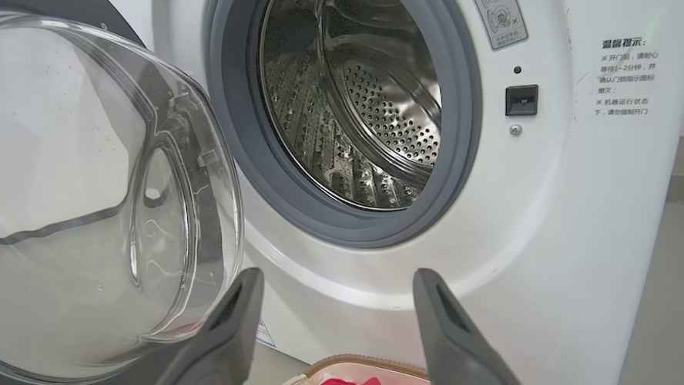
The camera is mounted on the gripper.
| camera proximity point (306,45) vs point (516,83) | Point (516,83) |
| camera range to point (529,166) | 31.0cm |
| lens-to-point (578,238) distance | 29.6cm |
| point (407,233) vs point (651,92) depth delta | 17.5cm |
